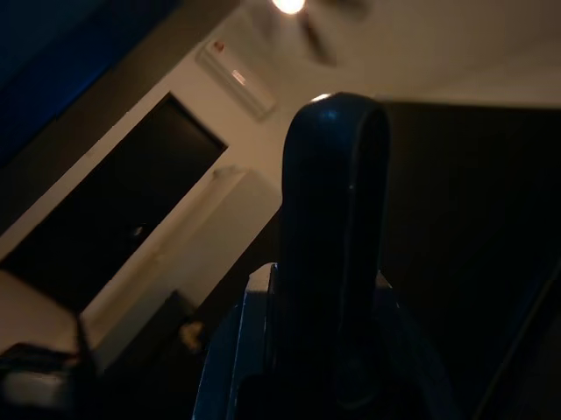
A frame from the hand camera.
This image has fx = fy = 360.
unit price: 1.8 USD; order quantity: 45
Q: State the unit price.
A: The unit price is 1.8 USD.
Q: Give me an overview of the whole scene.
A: This is a dim, tilted view looking up into a room, with a tall, dark, round-topped object in the foreground. Behind it are pale walls, a large dark rectangle, a long white unit mounted high up, and a glowing light with fan blades near the top. Much of the right side and the bottom is in deep shadow.
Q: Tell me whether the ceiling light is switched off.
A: No, the light at the top of the view is glowing.
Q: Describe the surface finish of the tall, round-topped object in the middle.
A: It looks dark and smooth, with faint glossy highlights along its edges.
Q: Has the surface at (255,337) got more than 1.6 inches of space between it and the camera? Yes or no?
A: yes
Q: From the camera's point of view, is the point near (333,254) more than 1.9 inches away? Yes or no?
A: yes
